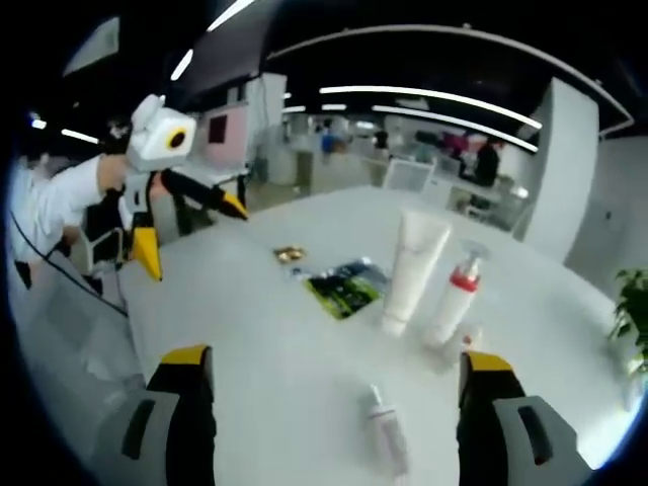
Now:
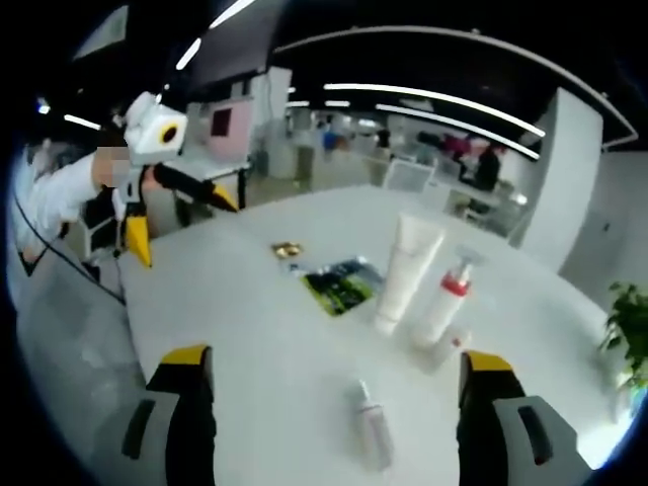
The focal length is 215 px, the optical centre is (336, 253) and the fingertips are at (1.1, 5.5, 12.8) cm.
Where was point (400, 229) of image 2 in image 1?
[404, 226]
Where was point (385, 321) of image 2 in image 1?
[392, 322]
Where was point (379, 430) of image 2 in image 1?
[392, 435]
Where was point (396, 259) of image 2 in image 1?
[401, 257]
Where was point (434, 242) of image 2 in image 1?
[441, 237]
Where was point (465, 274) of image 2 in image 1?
[474, 269]
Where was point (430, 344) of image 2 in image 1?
[441, 344]
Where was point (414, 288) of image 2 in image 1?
[422, 286]
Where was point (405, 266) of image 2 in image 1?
[411, 264]
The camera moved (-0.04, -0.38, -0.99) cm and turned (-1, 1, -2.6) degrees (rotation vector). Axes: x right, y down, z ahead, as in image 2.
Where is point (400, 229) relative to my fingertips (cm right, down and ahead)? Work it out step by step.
Same point in image 1: (404, 226)
Lens distortion: small
Without the rotation = (404, 226) rotated by (1, -1, 2.6) degrees = (401, 225)
Parallax in y = 225 - 229 = -4 px, too small to triangulate
Depth by eye ≈ 25.1 cm
Right of the camera ≈ 7.7 cm
Down from the camera ≈ -2.9 cm
From the fingertips = (right, down, depth) - fingertips = (7.7, -2.9, 25.1) - (1.1, 5.5, 12.8) = (6.6, -8.4, 12.3) cm
Between the fingers? no
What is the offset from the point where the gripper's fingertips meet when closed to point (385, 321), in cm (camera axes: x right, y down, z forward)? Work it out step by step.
Same point in image 1: (392, 322)
Lens distortion: small
Without the rotation = (392, 322) rotated by (1, -1, 2.6) degrees = (385, 320)
Parallax in y = 320 - 321 = -1 px, too small to triangulate
Depth by eye ≈ 30.8 cm
Right of the camera ≈ 7.3 cm
Down from the camera ≈ 10.3 cm
From the fingertips = (right, down, depth) - fingertips = (7.3, 10.3, 30.8) - (1.1, 5.5, 12.8) = (6.2, 4.8, 18.0) cm
Between the fingers? no
